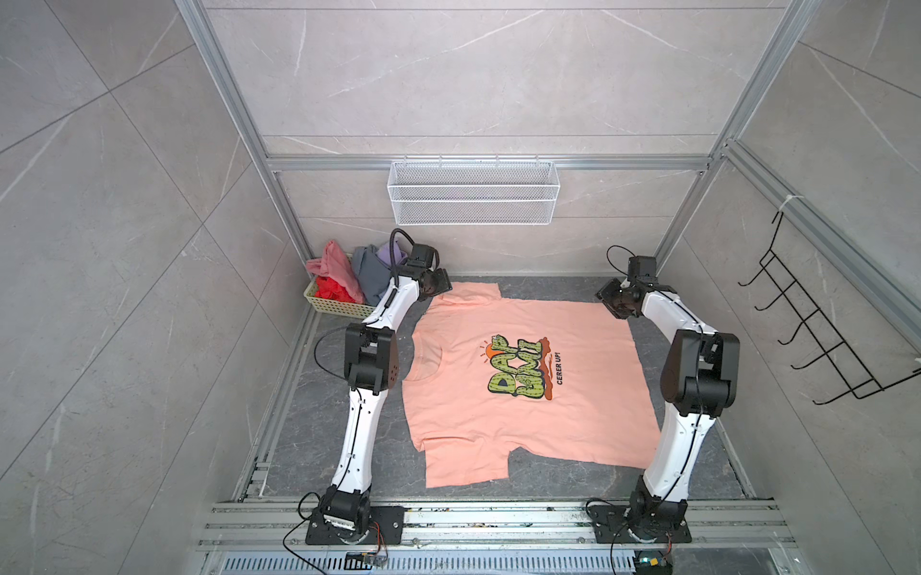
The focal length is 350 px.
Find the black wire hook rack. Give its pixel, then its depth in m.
(773, 272), 0.783 m
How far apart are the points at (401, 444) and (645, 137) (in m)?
1.00
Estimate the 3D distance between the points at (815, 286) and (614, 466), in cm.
55.8
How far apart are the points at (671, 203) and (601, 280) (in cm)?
31.4
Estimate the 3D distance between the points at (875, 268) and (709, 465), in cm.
52.2
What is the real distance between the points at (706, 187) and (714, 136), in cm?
13.4
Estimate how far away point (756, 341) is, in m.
0.84
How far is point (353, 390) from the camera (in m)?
0.67
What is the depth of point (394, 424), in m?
0.90
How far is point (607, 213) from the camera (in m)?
1.08
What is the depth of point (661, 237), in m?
1.15
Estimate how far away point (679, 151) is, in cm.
92.9
